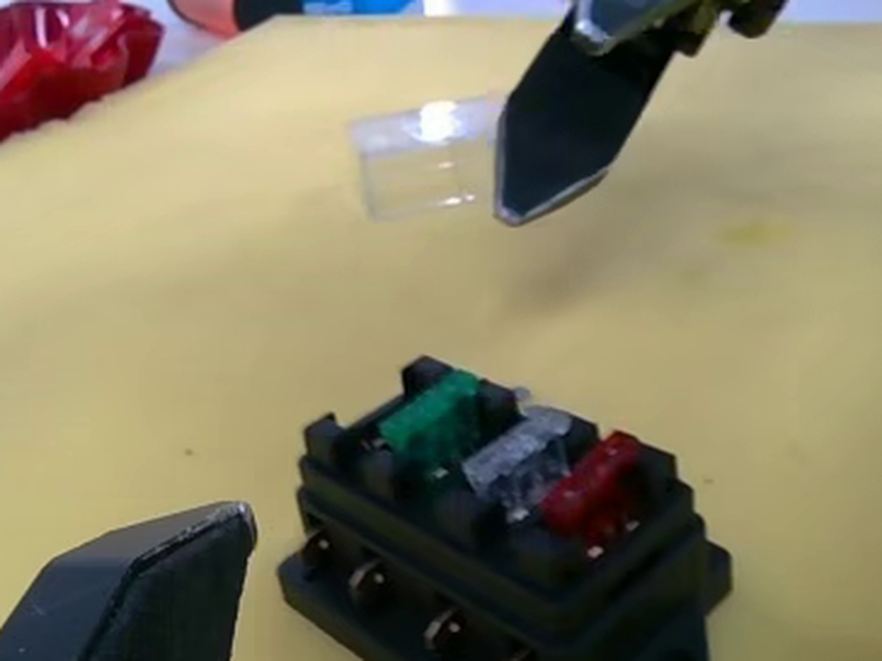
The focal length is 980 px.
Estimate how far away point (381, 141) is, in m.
0.32
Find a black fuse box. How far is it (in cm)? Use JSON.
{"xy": [517, 562], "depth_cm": 13.7}
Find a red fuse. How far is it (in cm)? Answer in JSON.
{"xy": [592, 502], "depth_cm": 13.7}
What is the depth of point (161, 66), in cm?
60.5
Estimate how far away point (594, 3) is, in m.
0.17
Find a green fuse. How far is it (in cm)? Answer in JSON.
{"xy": [434, 429], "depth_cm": 15.4}
